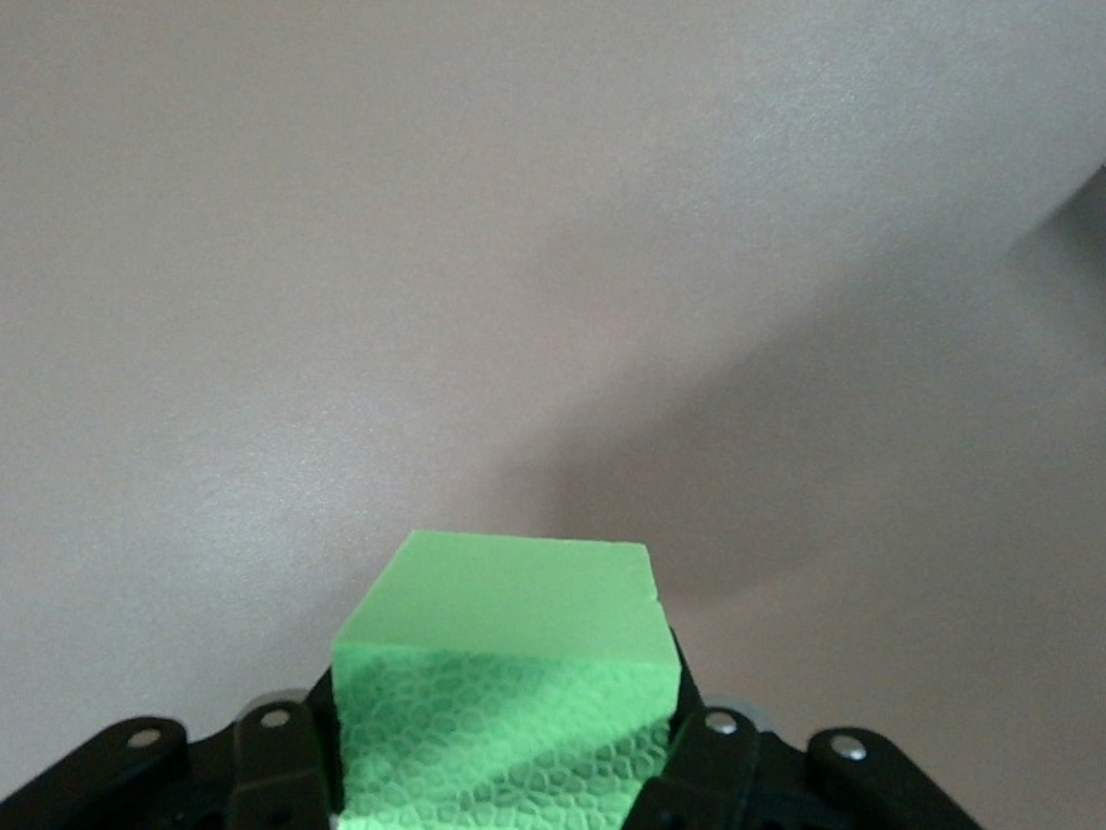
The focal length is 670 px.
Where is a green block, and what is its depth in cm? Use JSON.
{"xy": [508, 666], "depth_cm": 11.2}
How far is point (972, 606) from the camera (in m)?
0.245
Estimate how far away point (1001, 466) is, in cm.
24.1
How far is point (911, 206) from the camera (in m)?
0.233
